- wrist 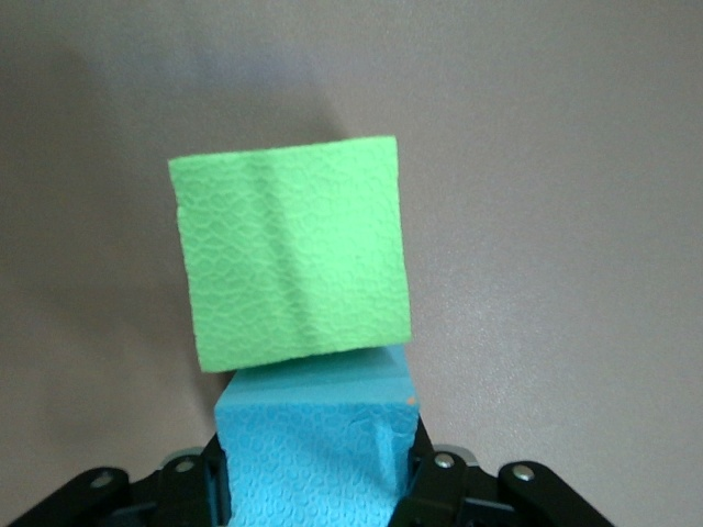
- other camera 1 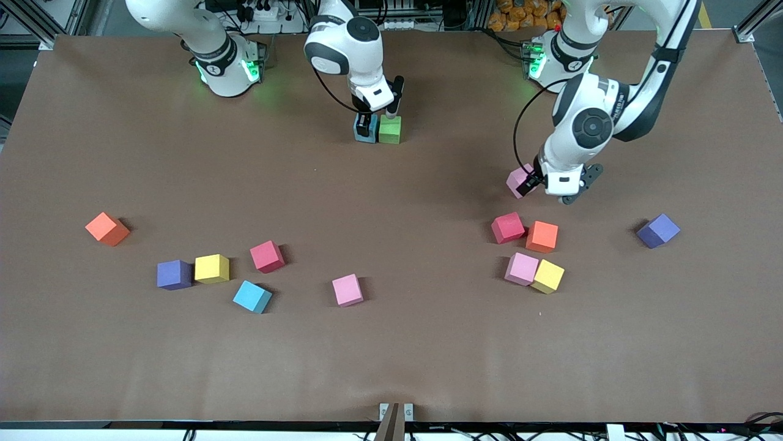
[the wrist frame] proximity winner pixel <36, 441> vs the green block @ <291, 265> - the green block @ <291, 265>
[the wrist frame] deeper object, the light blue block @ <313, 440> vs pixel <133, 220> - pixel <133, 220>
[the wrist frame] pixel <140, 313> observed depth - 7 inches
